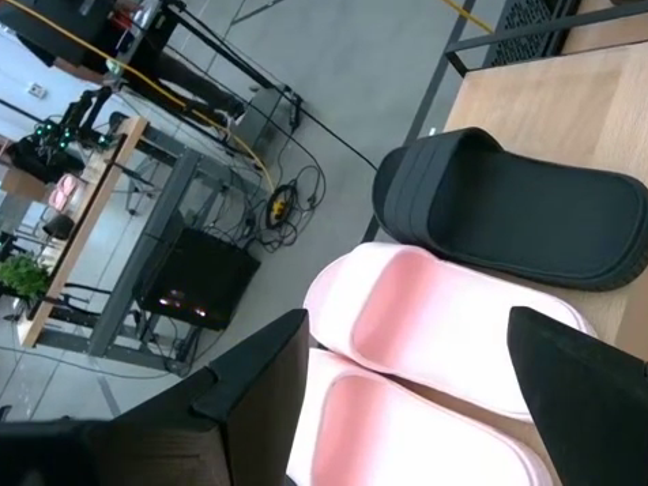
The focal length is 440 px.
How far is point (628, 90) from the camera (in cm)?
30.7
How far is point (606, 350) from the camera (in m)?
0.078
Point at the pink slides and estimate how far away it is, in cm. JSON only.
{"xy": [444, 323], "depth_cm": 29.9}
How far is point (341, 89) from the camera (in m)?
2.610
